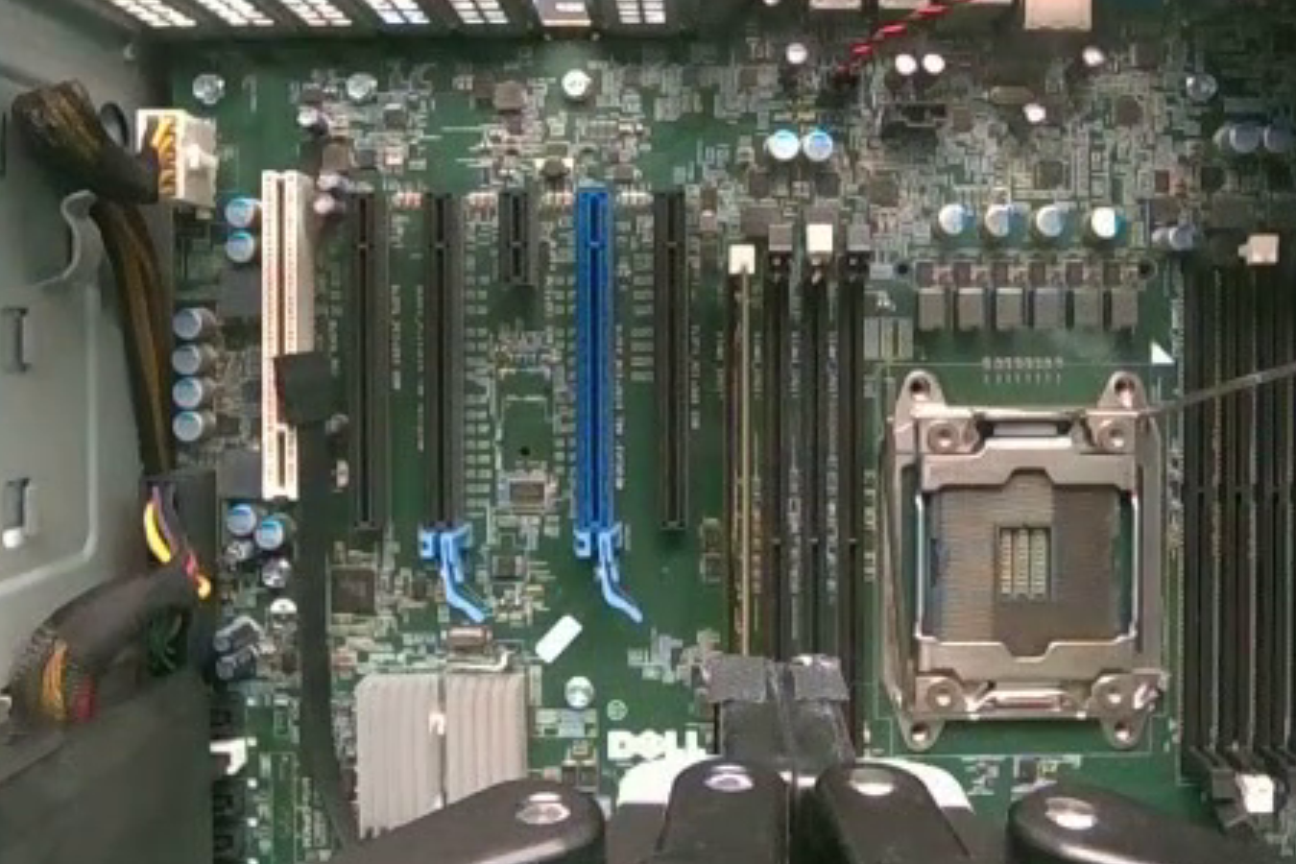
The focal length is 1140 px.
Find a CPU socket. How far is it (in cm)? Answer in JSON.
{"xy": [1023, 519], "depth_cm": 30.7}
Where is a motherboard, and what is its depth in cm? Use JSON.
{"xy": [614, 361], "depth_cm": 30.8}
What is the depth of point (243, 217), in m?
0.300
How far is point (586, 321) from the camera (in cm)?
30.2
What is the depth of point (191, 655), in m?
0.287
